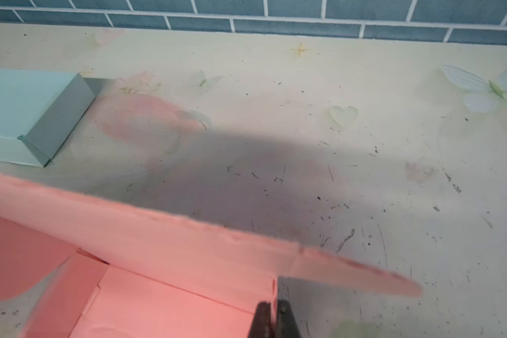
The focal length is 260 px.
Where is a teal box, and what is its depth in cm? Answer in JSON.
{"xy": [9, 114], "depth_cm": 30.0}
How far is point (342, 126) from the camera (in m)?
0.308
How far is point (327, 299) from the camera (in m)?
0.212
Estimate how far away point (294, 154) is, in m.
0.291
